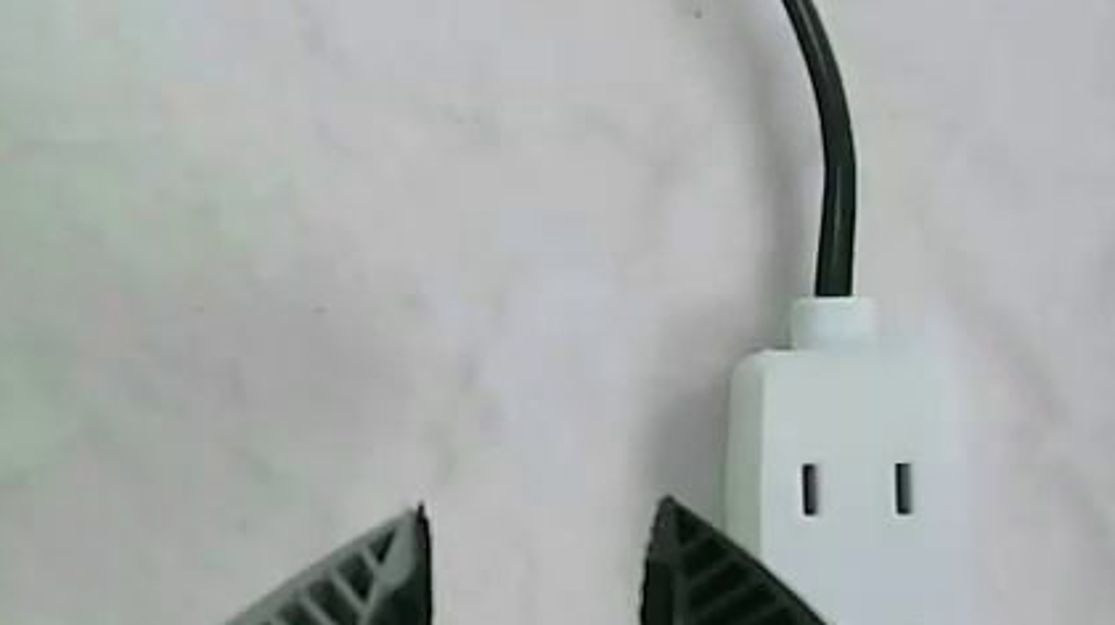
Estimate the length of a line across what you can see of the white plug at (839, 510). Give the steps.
Actual size ≈ 3.0 cm
Endpoints: (726, 515), (959, 505)
Size in pixels = √((959 − 726)² + (515 − 505)²) = 233 px
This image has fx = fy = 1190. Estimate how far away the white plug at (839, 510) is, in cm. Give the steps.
Depth = focal length × actual size / size in pixels = 1190 × 3.0 / 233 = 15.3 cm
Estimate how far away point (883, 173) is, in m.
0.17
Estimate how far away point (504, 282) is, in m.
0.18
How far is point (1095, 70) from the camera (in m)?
0.17
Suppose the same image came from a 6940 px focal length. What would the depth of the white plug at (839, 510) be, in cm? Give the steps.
Depth = focal length × actual size / size in pixels = 6940 × 3.0 / 233 = 89.4 cm
